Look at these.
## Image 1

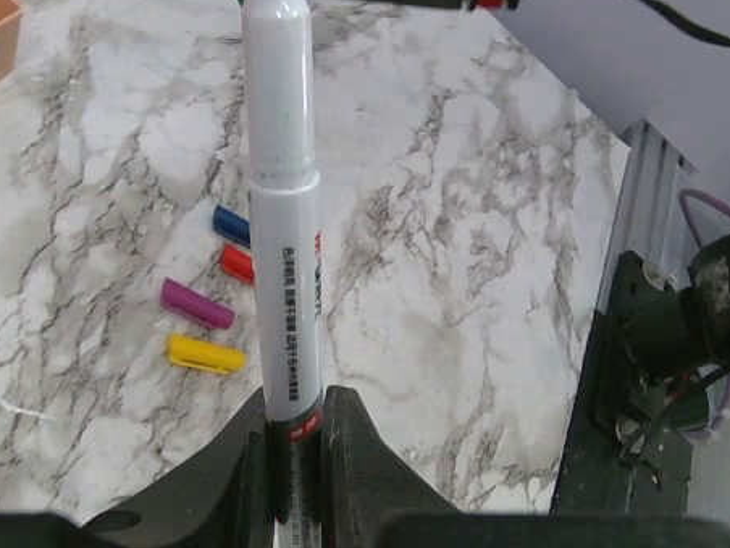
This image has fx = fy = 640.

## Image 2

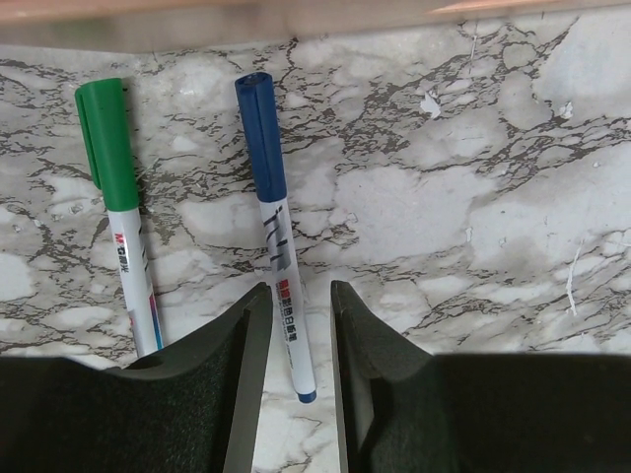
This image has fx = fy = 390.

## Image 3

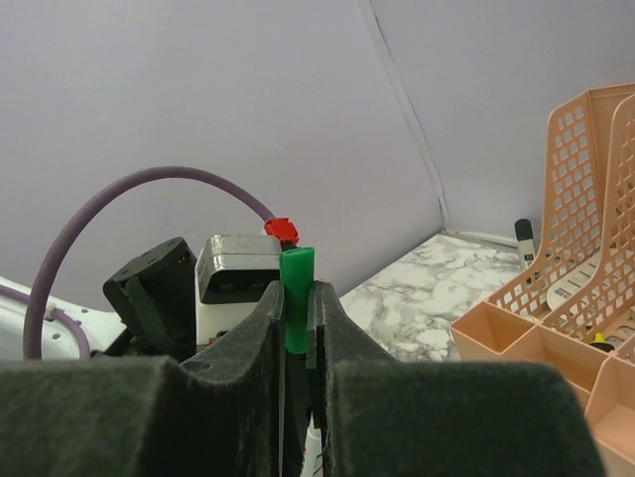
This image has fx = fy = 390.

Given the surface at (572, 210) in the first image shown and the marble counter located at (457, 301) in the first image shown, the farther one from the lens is the surface at (572, 210) in the first image shown.
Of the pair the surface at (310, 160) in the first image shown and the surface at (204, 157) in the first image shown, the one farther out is the surface at (204, 157) in the first image shown.
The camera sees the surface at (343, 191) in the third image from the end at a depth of 439 mm.
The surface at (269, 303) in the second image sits 138 mm from the camera.
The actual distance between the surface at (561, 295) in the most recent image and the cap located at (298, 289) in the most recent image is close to 541 mm.
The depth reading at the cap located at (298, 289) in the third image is 138 mm.
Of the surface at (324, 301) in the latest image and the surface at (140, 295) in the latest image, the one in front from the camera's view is the surface at (324, 301) in the latest image.
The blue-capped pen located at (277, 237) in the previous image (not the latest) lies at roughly 144 mm from the camera.
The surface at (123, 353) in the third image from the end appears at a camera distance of 308 mm.
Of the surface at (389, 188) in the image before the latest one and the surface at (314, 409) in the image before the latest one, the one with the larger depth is the surface at (314, 409) in the image before the latest one.
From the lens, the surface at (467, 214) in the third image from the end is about 503 mm away.
